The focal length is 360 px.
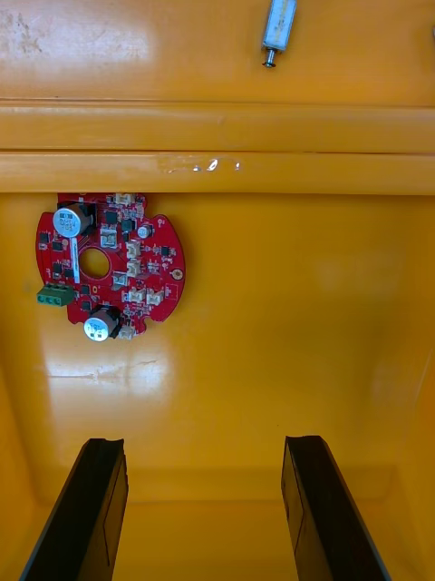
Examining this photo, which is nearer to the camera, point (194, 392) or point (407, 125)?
point (407, 125)

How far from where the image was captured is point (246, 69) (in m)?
0.177

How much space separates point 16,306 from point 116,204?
0.331ft

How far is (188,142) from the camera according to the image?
0.430 ft

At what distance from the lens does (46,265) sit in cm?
21.3

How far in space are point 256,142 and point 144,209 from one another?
0.265ft

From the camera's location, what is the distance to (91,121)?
12.7 cm

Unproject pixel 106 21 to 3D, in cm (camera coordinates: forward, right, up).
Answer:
(16.8, -4.9, 12.4)

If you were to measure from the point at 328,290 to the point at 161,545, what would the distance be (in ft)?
0.793

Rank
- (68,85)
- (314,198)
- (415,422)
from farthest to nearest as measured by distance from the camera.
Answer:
(415,422) → (314,198) → (68,85)

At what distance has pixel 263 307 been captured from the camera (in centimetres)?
23.0

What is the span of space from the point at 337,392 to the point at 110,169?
22.0 cm

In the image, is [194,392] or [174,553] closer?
[194,392]

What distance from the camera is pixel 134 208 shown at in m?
0.192

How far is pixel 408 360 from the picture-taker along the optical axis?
0.816ft

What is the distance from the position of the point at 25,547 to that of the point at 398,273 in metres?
0.341

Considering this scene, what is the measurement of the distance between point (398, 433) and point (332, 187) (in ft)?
0.760

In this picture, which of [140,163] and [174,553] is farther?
[174,553]

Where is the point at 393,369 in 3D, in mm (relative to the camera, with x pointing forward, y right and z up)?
(252, 132, -63)

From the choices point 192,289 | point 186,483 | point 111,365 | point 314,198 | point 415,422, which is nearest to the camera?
point 314,198

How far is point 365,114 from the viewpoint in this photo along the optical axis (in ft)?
0.417

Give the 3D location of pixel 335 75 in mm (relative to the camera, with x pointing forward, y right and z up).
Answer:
(179, 64, 104)

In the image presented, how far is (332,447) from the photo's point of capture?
0.923 feet
